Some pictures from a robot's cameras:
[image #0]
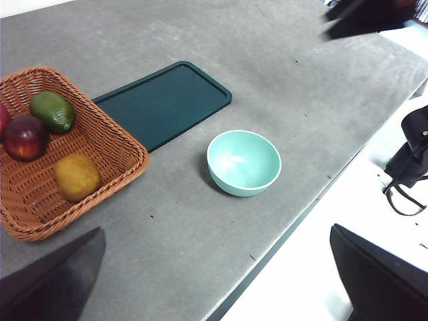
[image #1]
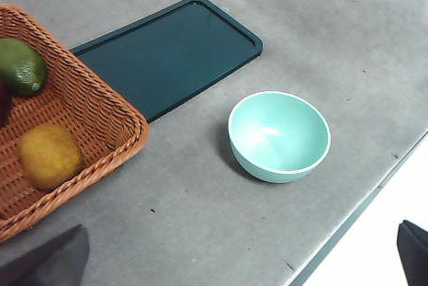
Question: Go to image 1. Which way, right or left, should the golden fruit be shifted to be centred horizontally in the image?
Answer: right

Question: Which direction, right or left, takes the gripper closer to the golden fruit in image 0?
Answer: left

